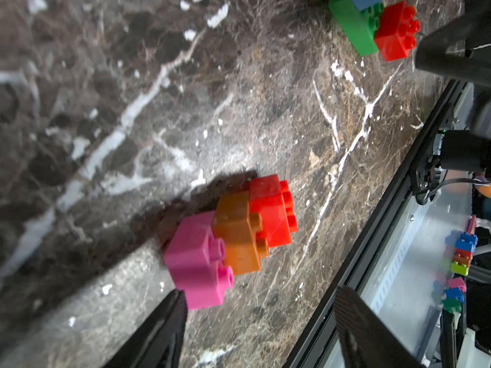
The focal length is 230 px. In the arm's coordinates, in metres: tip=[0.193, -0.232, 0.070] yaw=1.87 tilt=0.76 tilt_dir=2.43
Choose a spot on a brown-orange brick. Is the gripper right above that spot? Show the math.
Brown-orange brick: at (236, 232)
Where the gripper would land: (229, 274)
Gap right in the picture ~ 0.007 m
Gap up in the picture ~ 0.018 m
Picture right, in the arm's axes = (cos(yaw), sin(yaw)) = (cos(1.87), sin(1.87)) = (-0.295, 0.956)
Picture up, in the arm's axes = (-sin(yaw), cos(yaw)) = (-0.956, -0.295)
Move = gap right * picture right + gap up * picture up = 0.007 * (-0.295, 0.956) + 0.018 * (-0.956, -0.295) = (-0.019, 0.001) m
New position = tip + move = (0.193, -0.232) + (-0.019, 0.001) = (0.174, -0.231) m
Length of the move = sqrt((-0.019)**2 + 0.001**2) = 0.019 m
Lined up (within 0.02 m)? 0.019 < 0.02, so yes
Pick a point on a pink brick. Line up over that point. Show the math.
Pink brick: at (196, 263)
Where the gripper would land: (229, 274)
Gap right in the picture ~ -0.016 m
Gap up in the picture ~ 0.009 m
Picture right, in the arm's axes = (cos(yaw), sin(yaw)) = (cos(1.87), sin(1.87)) = (-0.295, 0.956)
Picture up, in the arm's axes = (-sin(yaw), cos(yaw)) = (-0.956, -0.295)
Move = gap right * picture right + gap up * picture up = -0.016 * (-0.295, 0.956) + 0.009 * (-0.956, -0.295) = (-0.004, -0.018) m
New position = tip + move = (0.193, -0.232) + (-0.004, -0.018) = (0.189, -0.250) m
Length of the move = sqrt((-0.004)**2 + (-0.018)**2) = 0.018 m
Already lined up (within 0.02 m)? 0.018 < 0.02, so yes
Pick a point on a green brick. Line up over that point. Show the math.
Green brick: at (353, 24)
Where the gripper would land: (229, 274)
Gap right in the picture ~ 0.139 m
Gap up in the picture ~ 0.157 m
Picture right, in the arm's axes = (cos(yaw), sin(yaw)) = (cos(1.87), sin(1.87)) = (-0.295, 0.956)
Picture up, in the arm's axes = (-sin(yaw), cos(yaw)) = (-0.956, -0.295)
Move = gap right * picture right + gap up * picture up = 0.139 * (-0.295, 0.956) + 0.157 * (-0.956, -0.295) = (-0.191, 0.087) m
New position = tip + move = (0.193, -0.232) + (-0.191, 0.087) = (0.002, -0.145) m
Length of the move = sqrt((-0.191)**2 + 0.087**2) = 0.210 m
Already lined up (within 0.02 m)? 0.210 >= 0.02, so no
